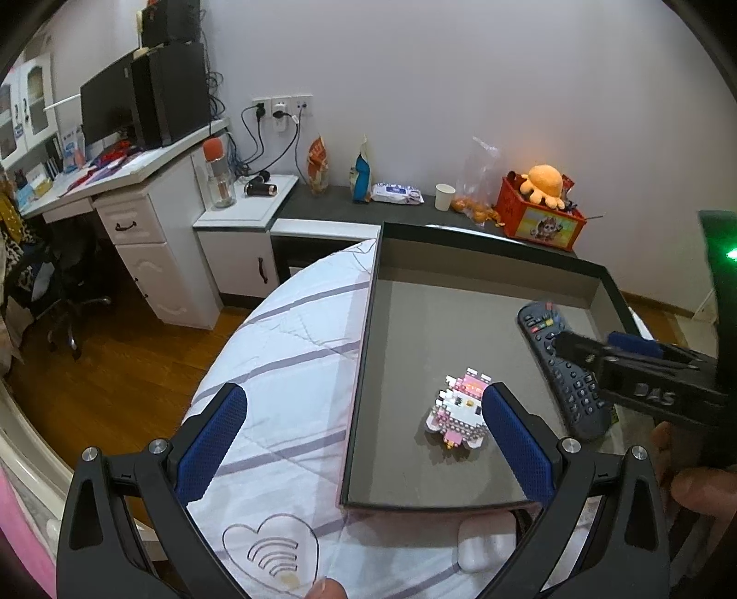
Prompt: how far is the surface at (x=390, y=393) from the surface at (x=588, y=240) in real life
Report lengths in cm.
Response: 150.1

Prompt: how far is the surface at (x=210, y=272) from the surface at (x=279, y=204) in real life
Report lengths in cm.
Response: 40.5

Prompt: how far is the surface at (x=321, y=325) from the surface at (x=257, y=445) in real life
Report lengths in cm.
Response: 11.6

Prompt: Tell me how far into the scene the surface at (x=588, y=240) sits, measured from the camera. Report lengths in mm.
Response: 1088

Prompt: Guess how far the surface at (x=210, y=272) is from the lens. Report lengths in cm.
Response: 102.6

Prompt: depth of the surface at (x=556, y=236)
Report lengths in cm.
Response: 87.9

